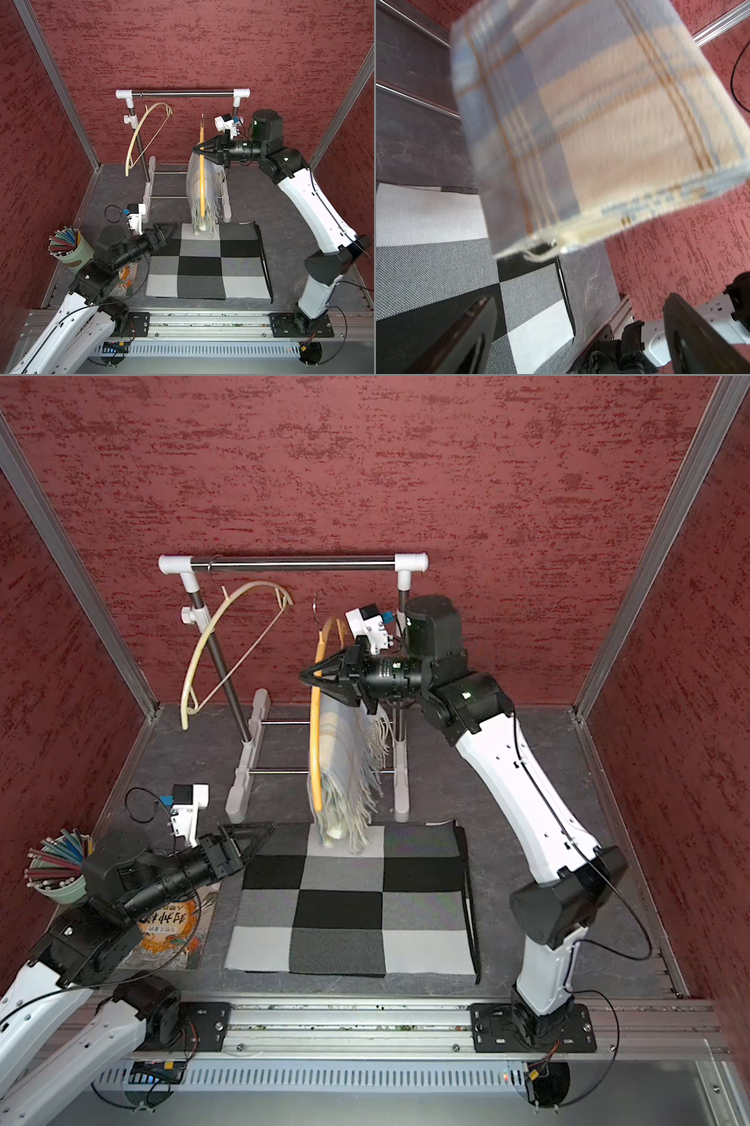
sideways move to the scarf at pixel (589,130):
8 millimeters to the right
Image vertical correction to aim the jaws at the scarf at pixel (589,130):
up
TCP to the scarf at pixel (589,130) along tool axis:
89 millimeters
